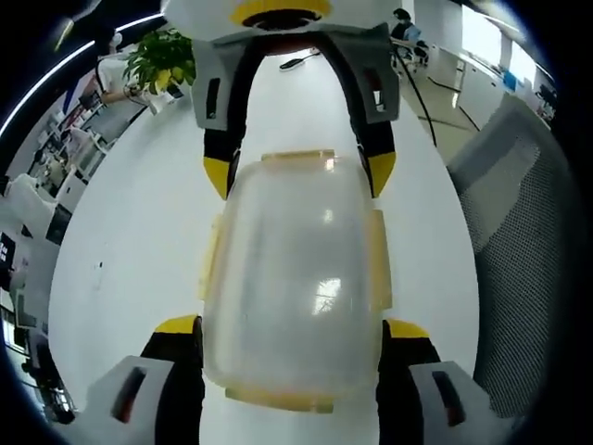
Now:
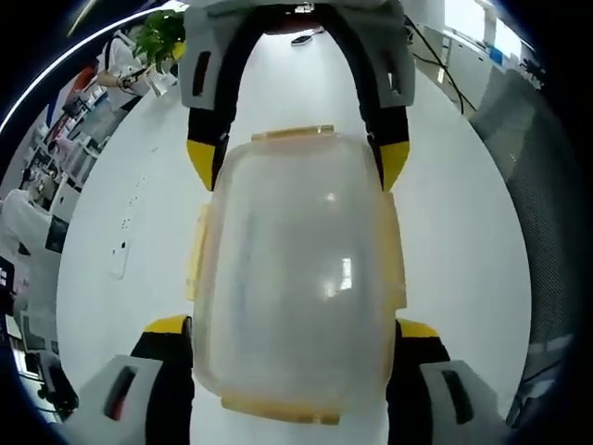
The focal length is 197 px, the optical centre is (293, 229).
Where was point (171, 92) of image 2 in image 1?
[167, 110]
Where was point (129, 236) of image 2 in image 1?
[107, 257]
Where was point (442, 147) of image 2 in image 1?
[381, 209]
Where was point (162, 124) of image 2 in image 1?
[147, 151]
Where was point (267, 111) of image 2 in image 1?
hidden
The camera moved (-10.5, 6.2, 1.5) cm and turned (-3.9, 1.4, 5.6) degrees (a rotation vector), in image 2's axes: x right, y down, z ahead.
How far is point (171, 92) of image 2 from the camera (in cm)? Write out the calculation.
Match in image 1: (167, 110)
Lens distortion: too large to triangulate
Estimated depth ≈ 47.7 cm
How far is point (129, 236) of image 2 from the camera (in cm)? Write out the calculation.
Match in image 1: (107, 257)
Lens distortion: too large to triangulate
Estimated depth ≈ 23.2 cm
